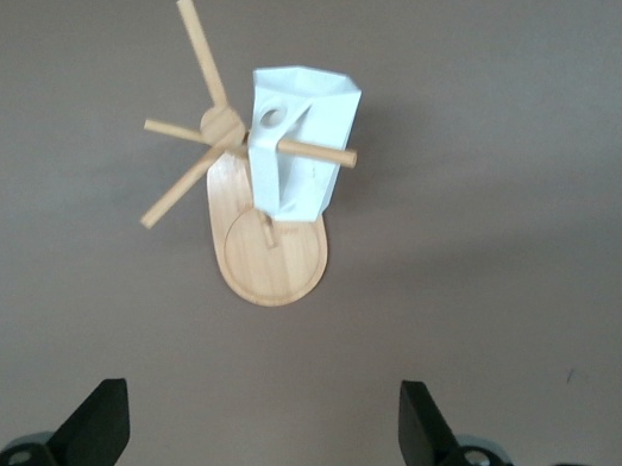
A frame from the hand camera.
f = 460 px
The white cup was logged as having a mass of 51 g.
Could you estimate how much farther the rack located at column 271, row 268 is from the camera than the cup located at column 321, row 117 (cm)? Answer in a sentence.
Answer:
The depth of the rack located at column 271, row 268 exceeds that of the cup located at column 321, row 117 by 25.2 centimeters.
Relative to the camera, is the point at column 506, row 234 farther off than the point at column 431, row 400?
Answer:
yes
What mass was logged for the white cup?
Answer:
51 g
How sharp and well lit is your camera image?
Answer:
The image is a little soft and dim, but the objects are easy to make out.
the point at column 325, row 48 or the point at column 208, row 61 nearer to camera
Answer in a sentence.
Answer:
Of the two, the point at column 325, row 48 and the point at column 208, row 61, the one nearest the camera is the point at column 208, row 61.
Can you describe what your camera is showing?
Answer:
A white faceted cup hangs by its handle from a wooden rack with several pegs, on a plain grey surface, with two dark gripper fingers at the bottom edge.
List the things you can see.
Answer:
Wooden rack, white cup, grey surface, two dark gripper fingers
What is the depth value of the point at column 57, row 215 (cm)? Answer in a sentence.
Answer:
From the viewpoint of this photo, the point at column 57, row 215 is 56.1 centimeters away.
